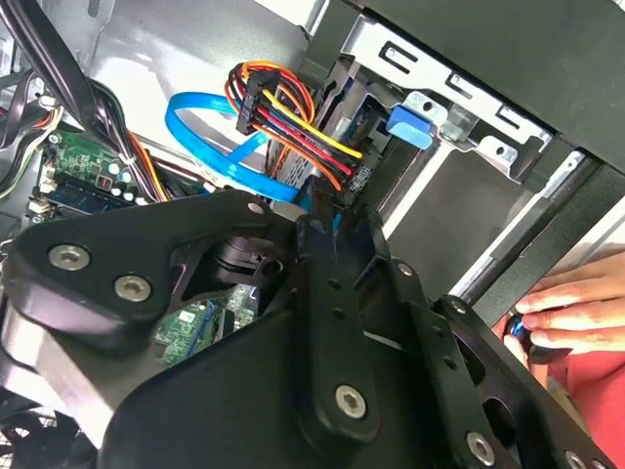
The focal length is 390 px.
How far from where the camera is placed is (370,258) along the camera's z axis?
125 mm

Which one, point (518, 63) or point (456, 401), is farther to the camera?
point (518, 63)

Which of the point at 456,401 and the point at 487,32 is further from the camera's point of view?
the point at 487,32

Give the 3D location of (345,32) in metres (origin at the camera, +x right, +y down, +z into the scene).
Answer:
(0.010, -0.059, 0.114)

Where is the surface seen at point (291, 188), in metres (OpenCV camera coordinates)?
(-0.008, -0.018, 0.156)

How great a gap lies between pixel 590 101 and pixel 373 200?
0.08 metres

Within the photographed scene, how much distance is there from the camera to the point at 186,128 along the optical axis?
0.15 m

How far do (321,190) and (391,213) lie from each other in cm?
3.7

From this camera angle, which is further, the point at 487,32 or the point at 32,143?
the point at 32,143

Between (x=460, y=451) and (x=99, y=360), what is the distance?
6.1cm

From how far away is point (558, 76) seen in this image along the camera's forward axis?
4.75 inches

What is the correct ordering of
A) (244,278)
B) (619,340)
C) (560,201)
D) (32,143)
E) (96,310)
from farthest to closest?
1. (619,340)
2. (32,143)
3. (560,201)
4. (244,278)
5. (96,310)

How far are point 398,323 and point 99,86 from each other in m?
0.21

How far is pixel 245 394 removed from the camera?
2.51 inches

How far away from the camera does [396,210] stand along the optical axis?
0.16 metres

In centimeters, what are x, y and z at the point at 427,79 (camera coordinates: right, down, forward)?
(3.7, -4.9, 12.3)

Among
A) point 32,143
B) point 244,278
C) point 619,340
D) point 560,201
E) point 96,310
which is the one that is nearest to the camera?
point 96,310

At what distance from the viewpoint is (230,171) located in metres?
0.15

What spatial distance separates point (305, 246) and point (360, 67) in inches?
3.81

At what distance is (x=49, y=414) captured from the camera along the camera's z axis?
12.78 inches

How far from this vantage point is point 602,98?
0.12 m

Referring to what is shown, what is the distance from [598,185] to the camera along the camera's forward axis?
0.14 metres
